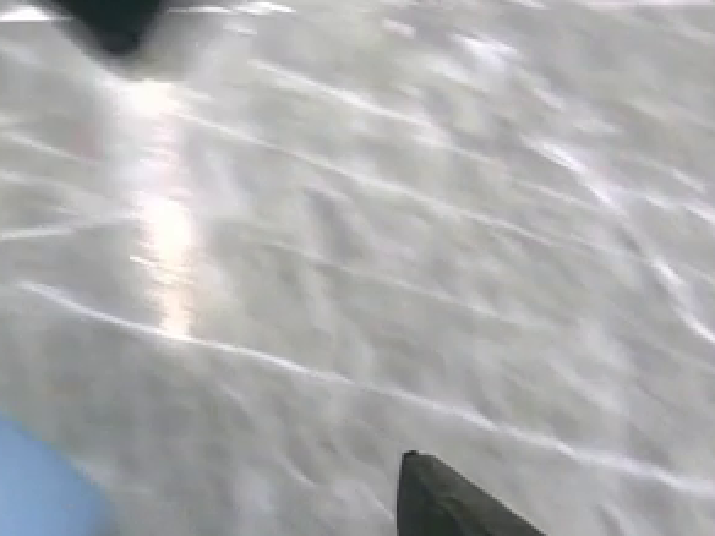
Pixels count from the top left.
Find the distance between pixel x=277, y=285 and the camera. In cm, please. 34.0 centimetres
Depth estimate for pixel x=515, y=505, please. In cm, please. 34.5 centimetres
What's the distance to pixel x=228, y=228 from the camera position, in cm? 34.0 centimetres
Please tell me the depth of pixel x=287, y=353 as seen from the camera. In cm, please. 33.4 centimetres
